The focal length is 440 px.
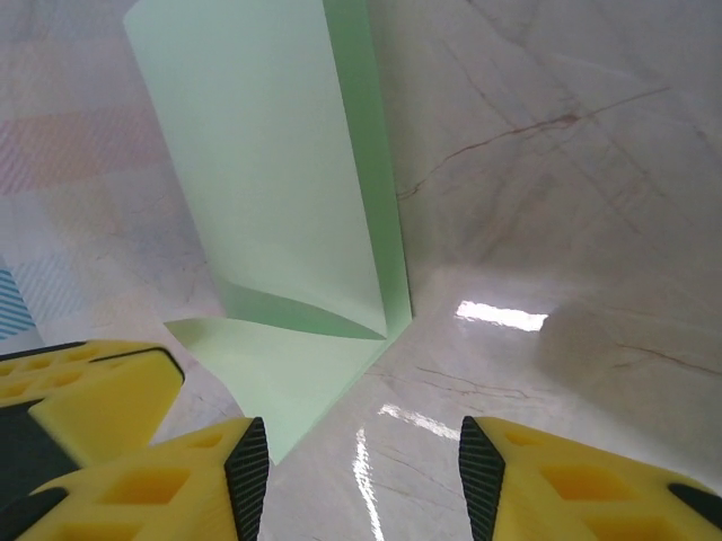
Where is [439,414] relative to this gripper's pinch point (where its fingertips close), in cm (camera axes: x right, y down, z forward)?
(2.3, 0.6, 3.5)

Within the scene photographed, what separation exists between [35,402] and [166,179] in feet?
0.323

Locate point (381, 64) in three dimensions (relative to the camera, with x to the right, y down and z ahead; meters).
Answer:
(0.006, -0.046, 0.097)

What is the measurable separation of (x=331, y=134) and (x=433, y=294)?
0.047 m

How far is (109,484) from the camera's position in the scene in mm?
64

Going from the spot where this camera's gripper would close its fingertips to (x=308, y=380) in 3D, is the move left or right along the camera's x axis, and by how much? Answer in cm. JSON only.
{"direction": "left", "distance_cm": 1.9}

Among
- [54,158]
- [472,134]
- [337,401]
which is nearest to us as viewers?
[472,134]

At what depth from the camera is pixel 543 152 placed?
0.082 meters

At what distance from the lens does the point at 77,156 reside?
0.238m

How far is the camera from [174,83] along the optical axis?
142 mm

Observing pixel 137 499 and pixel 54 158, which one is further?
pixel 54 158

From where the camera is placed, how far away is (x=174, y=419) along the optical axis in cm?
30.6

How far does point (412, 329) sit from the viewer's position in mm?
122

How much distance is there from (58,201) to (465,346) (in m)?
0.296

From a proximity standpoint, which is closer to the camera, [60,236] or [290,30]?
[290,30]

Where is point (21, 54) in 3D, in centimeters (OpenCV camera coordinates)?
(-17.8, -11.6, 23.4)

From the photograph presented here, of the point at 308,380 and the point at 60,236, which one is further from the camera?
the point at 60,236

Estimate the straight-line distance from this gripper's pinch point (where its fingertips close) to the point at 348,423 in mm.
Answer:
71

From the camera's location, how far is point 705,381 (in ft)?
0.258

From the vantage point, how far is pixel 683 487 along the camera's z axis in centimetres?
6.1

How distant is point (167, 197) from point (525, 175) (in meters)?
0.152

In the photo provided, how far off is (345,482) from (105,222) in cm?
19.1

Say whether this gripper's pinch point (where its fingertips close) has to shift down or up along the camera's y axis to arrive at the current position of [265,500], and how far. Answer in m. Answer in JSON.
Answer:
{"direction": "down", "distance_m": 0.093}

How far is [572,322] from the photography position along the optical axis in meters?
0.091

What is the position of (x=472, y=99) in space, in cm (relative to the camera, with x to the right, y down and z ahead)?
(2.3, -3.4, 8.7)

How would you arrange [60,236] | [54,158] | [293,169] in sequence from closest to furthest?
[293,169] < [54,158] < [60,236]

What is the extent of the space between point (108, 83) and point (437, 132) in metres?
0.157
